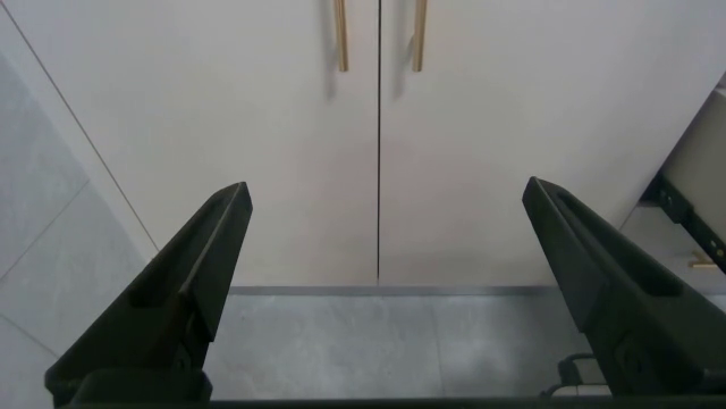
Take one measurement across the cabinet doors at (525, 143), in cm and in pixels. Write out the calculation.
True size ~ 36.2 cm
Edge pixels: (381, 143), (674, 143)
Size in pixels = 674 - 381 = 293 px
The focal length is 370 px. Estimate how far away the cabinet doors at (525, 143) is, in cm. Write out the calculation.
Distance from the camera = focal length * true size / size in pixels = 370 * 36.2 / 293 = 45.7 cm
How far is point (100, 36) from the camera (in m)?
0.350
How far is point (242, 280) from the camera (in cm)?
66.9
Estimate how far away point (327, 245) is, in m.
0.587
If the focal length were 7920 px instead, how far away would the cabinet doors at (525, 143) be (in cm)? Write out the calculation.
Distance from the camera = focal length * true size / size in pixels = 7920 * 36.2 / 293 = 978.5 cm
